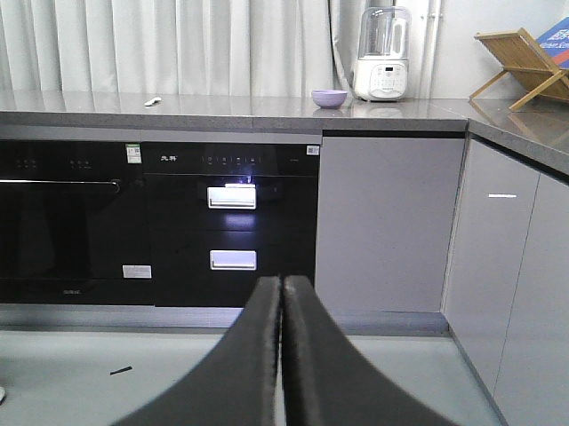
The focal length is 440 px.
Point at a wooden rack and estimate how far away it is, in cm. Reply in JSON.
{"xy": [524, 62], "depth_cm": 163.4}
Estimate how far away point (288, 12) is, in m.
1.883
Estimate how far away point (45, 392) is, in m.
1.392
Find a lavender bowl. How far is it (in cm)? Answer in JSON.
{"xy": [329, 98], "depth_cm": 155.7}
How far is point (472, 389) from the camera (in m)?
1.429
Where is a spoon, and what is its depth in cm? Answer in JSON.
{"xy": [153, 101], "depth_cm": 166.4}
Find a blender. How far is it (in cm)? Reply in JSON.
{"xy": [382, 53], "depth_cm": 181.6}
